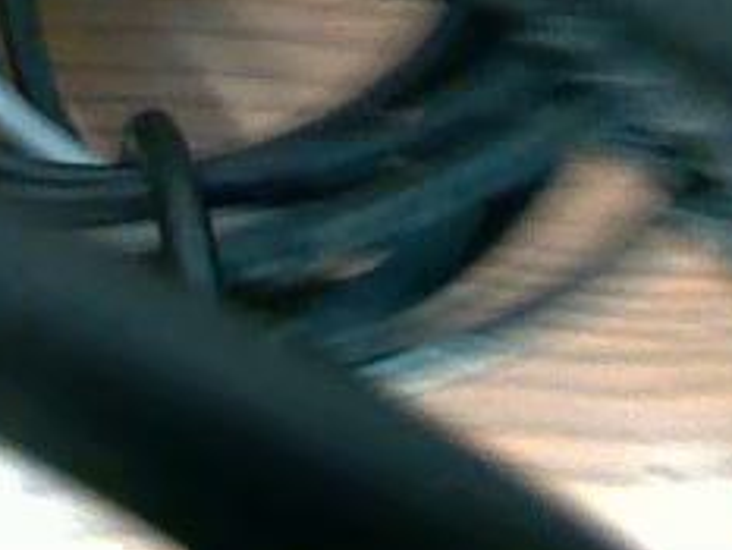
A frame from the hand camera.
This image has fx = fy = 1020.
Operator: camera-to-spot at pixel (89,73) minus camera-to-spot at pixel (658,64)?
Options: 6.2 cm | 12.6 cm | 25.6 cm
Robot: 6.2 cm
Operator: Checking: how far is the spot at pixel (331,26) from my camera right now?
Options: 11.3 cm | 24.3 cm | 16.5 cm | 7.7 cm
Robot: 16.5 cm
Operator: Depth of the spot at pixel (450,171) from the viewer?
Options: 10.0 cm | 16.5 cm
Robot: 10.0 cm
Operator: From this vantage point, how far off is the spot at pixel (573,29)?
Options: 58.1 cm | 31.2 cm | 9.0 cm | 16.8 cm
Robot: 9.0 cm
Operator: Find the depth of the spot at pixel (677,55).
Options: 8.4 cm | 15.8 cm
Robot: 8.4 cm
